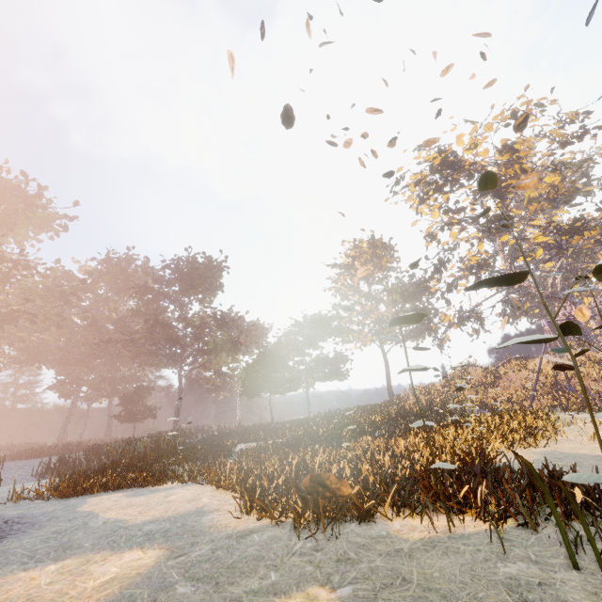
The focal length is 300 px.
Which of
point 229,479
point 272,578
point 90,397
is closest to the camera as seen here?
point 272,578

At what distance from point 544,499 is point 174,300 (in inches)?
1854

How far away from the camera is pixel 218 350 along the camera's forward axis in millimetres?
44281

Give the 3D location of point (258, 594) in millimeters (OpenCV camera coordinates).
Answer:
(-363, 2491, 2551)

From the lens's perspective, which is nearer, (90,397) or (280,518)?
(280,518)

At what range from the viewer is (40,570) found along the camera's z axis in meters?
3.60

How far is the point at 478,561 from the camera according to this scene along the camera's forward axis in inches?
104

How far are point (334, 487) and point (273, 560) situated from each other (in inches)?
75.3

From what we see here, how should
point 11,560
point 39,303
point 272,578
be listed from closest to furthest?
1. point 272,578
2. point 11,560
3. point 39,303

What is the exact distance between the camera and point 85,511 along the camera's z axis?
6.26m

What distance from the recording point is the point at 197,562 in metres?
3.28

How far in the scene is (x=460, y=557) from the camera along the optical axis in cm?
273

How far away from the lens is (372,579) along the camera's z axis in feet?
8.38

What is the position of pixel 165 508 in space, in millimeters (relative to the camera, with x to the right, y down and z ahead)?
(-2568, 3919, 5688)

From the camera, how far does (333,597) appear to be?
7.82 feet

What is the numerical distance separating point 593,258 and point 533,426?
118 feet

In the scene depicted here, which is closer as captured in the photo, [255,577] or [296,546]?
[255,577]

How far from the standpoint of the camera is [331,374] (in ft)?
171

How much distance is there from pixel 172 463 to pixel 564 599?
13.1 meters

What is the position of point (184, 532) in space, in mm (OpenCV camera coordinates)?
(-1636, 3265, 4238)

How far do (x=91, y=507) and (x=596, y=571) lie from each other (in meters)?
8.37

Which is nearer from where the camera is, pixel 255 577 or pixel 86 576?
pixel 255 577

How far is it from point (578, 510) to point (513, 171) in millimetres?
33405
